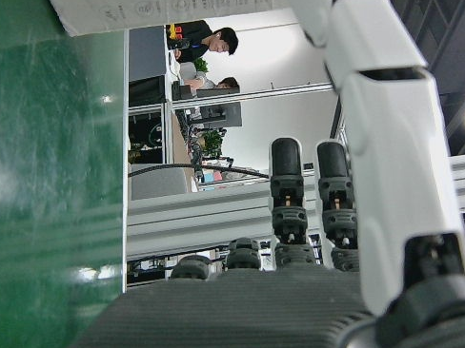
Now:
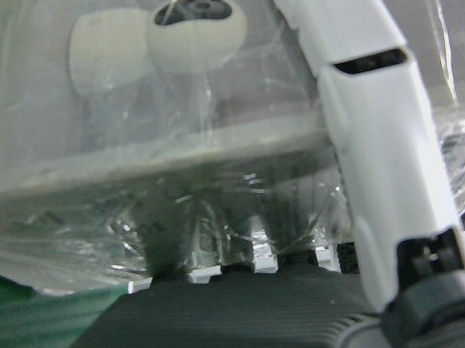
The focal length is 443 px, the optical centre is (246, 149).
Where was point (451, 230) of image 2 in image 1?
on the gripper
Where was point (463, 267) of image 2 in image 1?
on the gripper
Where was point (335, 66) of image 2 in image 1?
moved
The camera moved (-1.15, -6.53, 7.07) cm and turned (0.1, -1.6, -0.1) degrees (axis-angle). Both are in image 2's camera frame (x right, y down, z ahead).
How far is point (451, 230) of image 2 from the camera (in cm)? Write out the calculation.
Match in image 1: it moves with the camera, so can't triangulate
Estimated depth ≈ 7.6 cm
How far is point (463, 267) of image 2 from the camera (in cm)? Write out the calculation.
Match in image 1: it moves with the camera, so can't triangulate
Estimated depth ≈ 7.4 cm
